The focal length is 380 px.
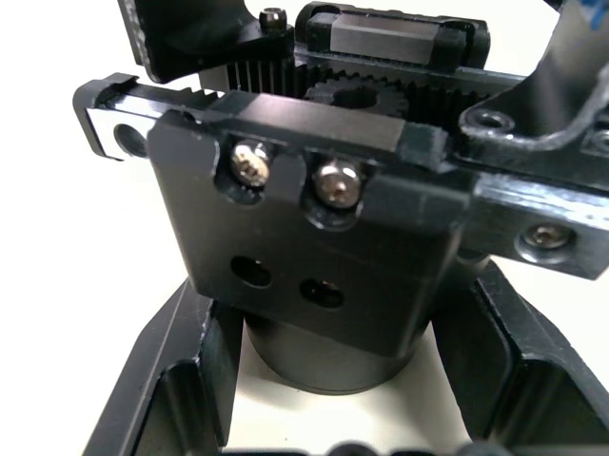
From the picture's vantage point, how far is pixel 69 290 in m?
0.100

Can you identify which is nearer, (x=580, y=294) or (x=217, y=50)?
(x=217, y=50)

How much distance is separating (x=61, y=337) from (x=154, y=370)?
51 mm

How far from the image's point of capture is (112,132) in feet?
0.210

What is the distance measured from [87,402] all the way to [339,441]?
2.17 inches

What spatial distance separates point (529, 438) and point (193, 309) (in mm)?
59

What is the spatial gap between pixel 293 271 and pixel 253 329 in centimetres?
3.2

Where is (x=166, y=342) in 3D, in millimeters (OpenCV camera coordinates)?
(-22, 19, 61)

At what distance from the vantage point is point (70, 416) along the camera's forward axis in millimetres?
79

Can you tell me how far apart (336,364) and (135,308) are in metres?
0.056

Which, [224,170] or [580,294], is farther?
[580,294]

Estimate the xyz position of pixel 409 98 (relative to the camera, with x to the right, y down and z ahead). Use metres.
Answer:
(0.018, -0.022, 0.065)

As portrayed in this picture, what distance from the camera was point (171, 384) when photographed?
58 millimetres

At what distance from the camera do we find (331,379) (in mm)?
76

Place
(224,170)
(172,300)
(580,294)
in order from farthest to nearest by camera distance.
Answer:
(580,294) → (172,300) → (224,170)

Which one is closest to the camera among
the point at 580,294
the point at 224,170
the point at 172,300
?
the point at 224,170

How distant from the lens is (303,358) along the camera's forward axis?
0.072 m

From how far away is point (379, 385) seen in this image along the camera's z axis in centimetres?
8.8

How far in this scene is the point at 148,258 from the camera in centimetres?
10.8

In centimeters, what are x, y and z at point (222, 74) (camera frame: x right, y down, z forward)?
(-1.4, -2.6, 6.7)

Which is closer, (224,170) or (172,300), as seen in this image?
(224,170)

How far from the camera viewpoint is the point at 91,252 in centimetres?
10.9

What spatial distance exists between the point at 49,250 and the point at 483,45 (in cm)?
12.1
